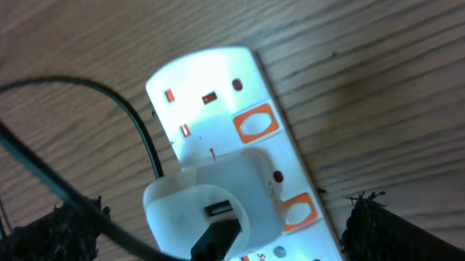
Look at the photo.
**Estimate how far the white adapter near [215, 209] sits to the left or right of the gripper tips. (Unit: inches)**
left: 0.2 inches

**What's the approach-axis offset to the white adapter near [215, 209] from the fingertips, in inches?**
0.6 inches

